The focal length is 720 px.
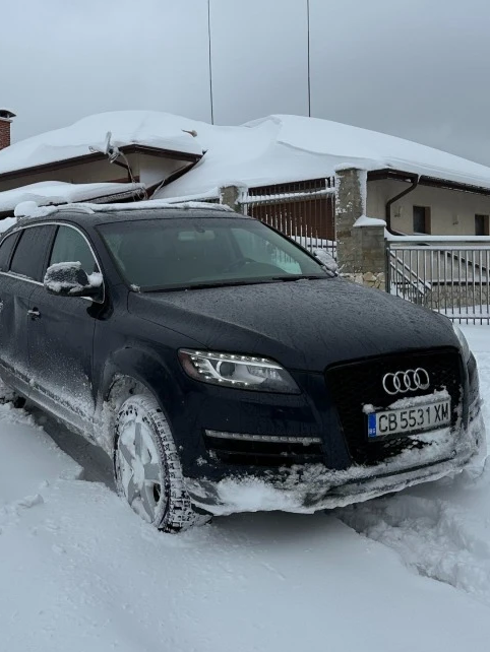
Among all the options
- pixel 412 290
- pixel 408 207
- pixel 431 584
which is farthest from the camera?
pixel 408 207

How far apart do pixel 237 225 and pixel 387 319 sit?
1679 millimetres

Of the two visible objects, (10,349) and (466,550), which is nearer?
(466,550)

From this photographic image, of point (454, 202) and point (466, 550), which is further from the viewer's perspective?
point (454, 202)

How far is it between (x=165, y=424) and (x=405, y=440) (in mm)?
1105

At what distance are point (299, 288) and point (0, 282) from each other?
2.85m

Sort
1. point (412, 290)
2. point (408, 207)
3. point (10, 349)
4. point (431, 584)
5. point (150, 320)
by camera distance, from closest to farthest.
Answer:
point (431, 584) < point (150, 320) < point (10, 349) < point (412, 290) < point (408, 207)

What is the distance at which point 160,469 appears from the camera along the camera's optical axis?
3.42 meters

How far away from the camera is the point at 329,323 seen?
347 cm

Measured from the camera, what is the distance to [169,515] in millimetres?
3367

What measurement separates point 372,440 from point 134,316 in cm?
137

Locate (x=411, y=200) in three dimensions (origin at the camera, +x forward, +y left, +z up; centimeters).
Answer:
(2175, -499, 378)

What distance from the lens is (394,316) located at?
146 inches

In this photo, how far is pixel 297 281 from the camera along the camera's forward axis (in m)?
4.39

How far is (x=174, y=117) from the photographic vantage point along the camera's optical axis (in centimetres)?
2785

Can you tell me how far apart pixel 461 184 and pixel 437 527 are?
19.6m

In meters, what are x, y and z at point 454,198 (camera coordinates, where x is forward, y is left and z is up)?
(23.54, -6.81, 4.15)

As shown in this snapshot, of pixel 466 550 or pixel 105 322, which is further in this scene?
pixel 105 322

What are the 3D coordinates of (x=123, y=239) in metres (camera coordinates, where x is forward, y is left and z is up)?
(4.49, 0.76, 0.54)

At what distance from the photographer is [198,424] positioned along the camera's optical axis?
3239 millimetres

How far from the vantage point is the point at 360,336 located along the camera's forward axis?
338cm

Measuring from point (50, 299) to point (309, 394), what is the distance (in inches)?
90.0

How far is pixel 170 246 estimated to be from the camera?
4531mm
